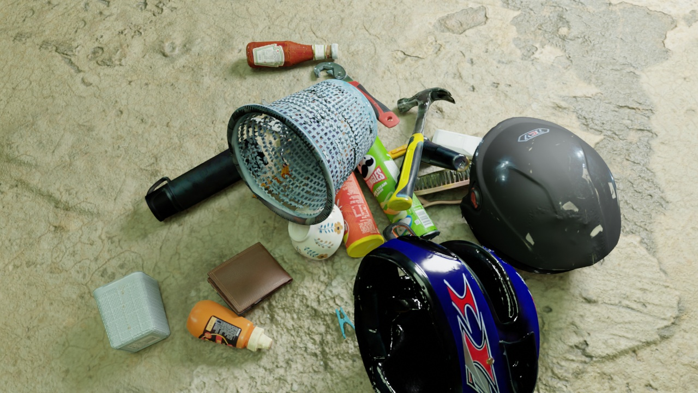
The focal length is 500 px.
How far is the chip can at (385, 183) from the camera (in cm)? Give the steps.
Edges: (371, 146), (430, 239)
Real span parallel to the image plane ≈ 20.9 cm
Span in pixels = √((430 - 371)² + (239 - 146)²) = 110 px
Depth = focal length × real span / span in pixels = 500 × 20.9 / 110 = 95.0 cm
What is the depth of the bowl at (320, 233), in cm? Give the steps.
Edges: (291, 243), (344, 222)
Real span parallel to the image plane ≈ 10.4 cm
Span in pixels = √((344 - 291)² + (243 - 222)²) = 57 px
Depth = focal length × real span / span in pixels = 500 × 10.4 / 57 = 91.2 cm
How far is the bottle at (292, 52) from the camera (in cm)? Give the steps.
Edges: (246, 55), (337, 52)
Real span parallel to the image plane ≈ 20.7 cm
Span in pixels = √((337 - 246)² + (55 - 52)²) = 91 px
Depth = focal length × real span / span in pixels = 500 × 20.7 / 91 = 113.7 cm
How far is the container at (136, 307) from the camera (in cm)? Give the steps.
Edges: (122, 277), (146, 347)
Real span parallel to the image plane ≈ 13.0 cm
Span in pixels = √((146 - 122)² + (347 - 277)²) = 74 px
Depth = focal length × real span / span in pixels = 500 × 13.0 / 74 = 87.8 cm
